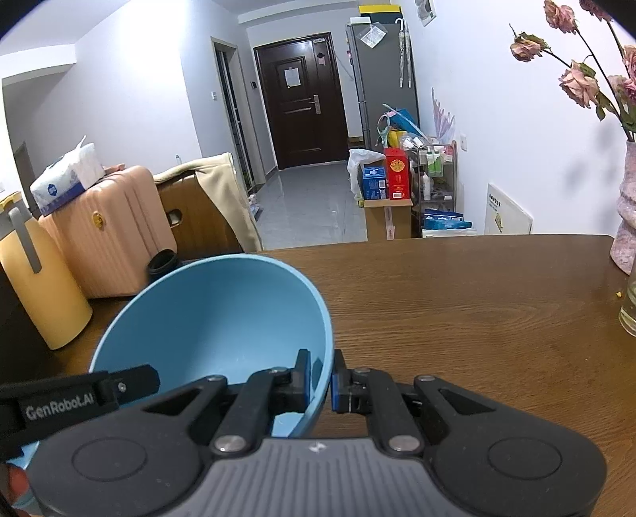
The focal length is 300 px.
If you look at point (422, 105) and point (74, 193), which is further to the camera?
point (422, 105)

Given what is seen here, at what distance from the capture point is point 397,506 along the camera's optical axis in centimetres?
3.8

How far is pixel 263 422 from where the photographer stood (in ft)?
0.225

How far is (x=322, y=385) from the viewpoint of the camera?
11.2 centimetres

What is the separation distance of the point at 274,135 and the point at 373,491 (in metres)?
5.060

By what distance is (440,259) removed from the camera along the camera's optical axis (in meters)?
0.473

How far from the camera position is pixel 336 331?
0.378 meters

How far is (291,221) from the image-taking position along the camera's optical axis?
2.791m

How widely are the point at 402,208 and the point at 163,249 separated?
157.3 cm

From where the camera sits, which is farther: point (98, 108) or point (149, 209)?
point (98, 108)

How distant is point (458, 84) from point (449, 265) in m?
1.548

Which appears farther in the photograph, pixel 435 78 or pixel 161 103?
pixel 161 103

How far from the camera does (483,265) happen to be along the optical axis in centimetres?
44.1

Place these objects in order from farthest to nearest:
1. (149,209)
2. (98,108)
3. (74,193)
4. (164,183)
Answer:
(98,108) > (164,183) > (149,209) > (74,193)

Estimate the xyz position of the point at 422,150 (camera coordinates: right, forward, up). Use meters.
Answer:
(0.655, 1.661, 0.867)

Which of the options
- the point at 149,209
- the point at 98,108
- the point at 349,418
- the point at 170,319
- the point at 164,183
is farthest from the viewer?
the point at 98,108

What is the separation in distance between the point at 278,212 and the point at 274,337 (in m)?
2.985

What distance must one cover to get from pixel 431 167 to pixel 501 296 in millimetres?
1553

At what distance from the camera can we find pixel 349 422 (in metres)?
0.267

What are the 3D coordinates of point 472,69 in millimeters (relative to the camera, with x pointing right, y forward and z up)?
(780, 1052, 1110)

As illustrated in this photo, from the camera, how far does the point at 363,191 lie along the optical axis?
1830 millimetres

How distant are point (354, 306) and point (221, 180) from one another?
18.60 inches

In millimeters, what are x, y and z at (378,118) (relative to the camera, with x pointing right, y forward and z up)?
(580, 2534, 1662)
